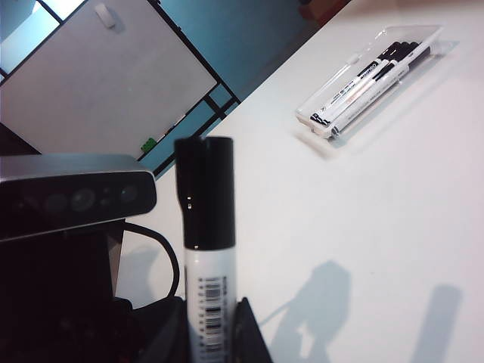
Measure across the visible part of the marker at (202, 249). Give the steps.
Real size ≈ 1.5 cm
Opposite edges: (184, 250), (235, 249)
Size in the image = √((235 - 184)² + (250 - 249)²) = 51 px
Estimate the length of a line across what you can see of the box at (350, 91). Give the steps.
Real size ≈ 17.2 cm
Opposite edges: (310, 129), (424, 25)
Size in the image = √((424 - 310)² + (129 - 25)²) = 154 px
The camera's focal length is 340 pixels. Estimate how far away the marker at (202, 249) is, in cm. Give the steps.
Depth = focal length · real size / size in the image = 340 · 1.5 / 51 = 10.0 cm
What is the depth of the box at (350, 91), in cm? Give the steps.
Depth = focal length · real size / size in the image = 340 · 17.2 / 154 = 38.0 cm
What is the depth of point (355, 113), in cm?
38.4
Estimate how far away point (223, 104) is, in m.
2.752
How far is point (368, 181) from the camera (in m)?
0.317
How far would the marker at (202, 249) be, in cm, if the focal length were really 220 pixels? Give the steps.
Depth = focal length · real size / size in the image = 220 · 1.5 / 51 = 6.5 cm
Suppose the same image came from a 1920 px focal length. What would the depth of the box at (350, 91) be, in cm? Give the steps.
Depth = focal length · real size / size in the image = 1920 · 17.2 / 154 = 214.4 cm
